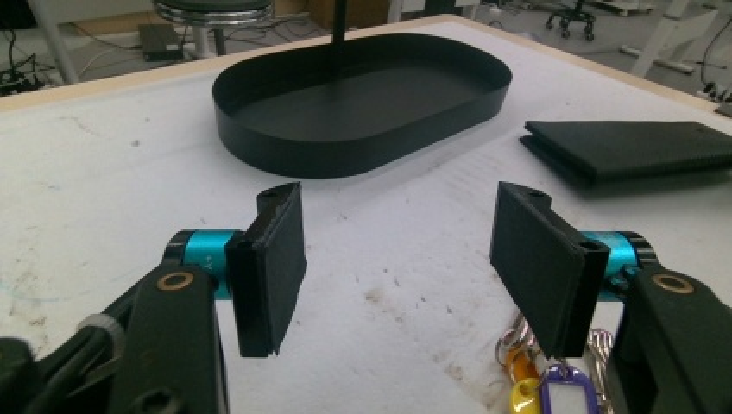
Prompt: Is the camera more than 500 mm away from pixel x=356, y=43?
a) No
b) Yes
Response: a)

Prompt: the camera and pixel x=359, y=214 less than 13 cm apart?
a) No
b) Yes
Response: a)

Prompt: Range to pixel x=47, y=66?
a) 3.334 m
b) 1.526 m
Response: b)

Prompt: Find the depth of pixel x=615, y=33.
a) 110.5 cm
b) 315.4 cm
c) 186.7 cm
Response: b)

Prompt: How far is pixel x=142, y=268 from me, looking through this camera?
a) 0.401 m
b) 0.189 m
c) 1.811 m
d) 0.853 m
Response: b)

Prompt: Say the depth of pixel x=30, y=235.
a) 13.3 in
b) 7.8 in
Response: b)

